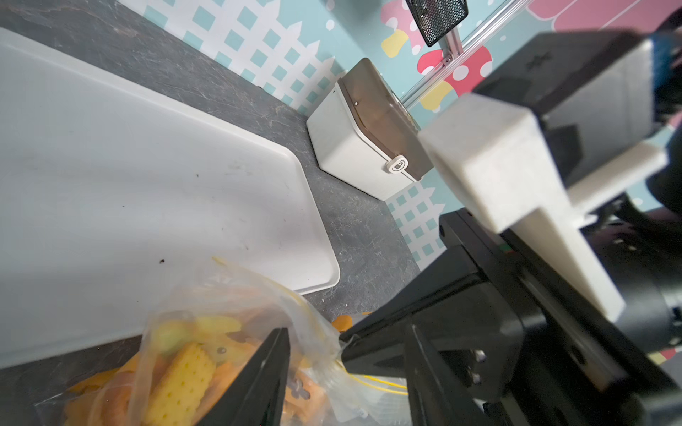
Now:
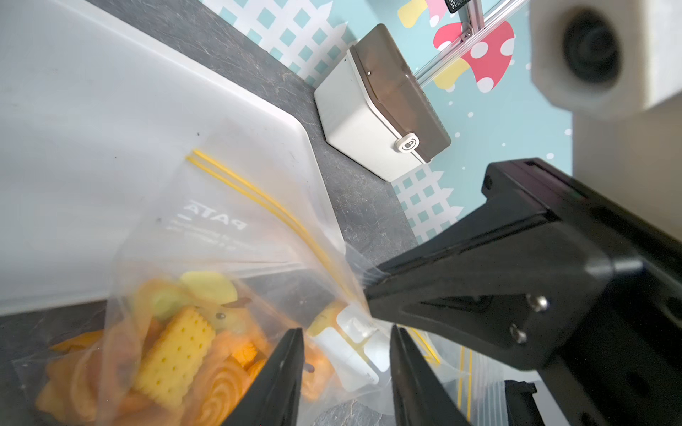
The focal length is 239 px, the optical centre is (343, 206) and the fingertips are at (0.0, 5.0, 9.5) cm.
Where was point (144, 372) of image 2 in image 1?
[152, 407]
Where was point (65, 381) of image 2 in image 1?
[81, 419]
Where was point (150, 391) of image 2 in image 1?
[157, 424]
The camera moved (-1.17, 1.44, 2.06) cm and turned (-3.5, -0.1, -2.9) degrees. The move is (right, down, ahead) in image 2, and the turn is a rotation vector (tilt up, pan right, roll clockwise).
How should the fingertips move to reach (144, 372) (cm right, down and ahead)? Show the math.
In image 1: (152, 407)
Lens distortion: small
Without the rotation = (152, 407) rotated by (3.5, 0.1, 2.9) degrees = (152, 374)
Parallax in x = 152 - 144 = 8 px, too small to triangulate
Depth ≈ 12.6 cm
Right of the camera ≈ -10.6 cm
Down from the camera ≈ 8.2 cm
From the fingertips = (right, down, depth) - fingertips = (-10.6, 8.2, 12.6) - (0.0, 5.0, 9.5) = (-10.6, 3.2, 3.1) cm
Between the fingers? no
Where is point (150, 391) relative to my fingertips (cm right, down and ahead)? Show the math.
In image 1: (157, 424)
Lens distortion: small
Without the rotation = (157, 424) rotated by (3.5, 0.1, 2.9) degrees = (157, 389)
Parallax in x = 157 - 150 = 7 px, too small to triangulate
Depth ≈ 12.3 cm
Right of the camera ≈ -10.0 cm
Down from the camera ≈ 8.9 cm
From the fingertips = (right, down, depth) - fingertips = (-10.0, 8.9, 12.3) - (0.0, 5.0, 9.5) = (-10.0, 3.9, 2.8) cm
Between the fingers? no
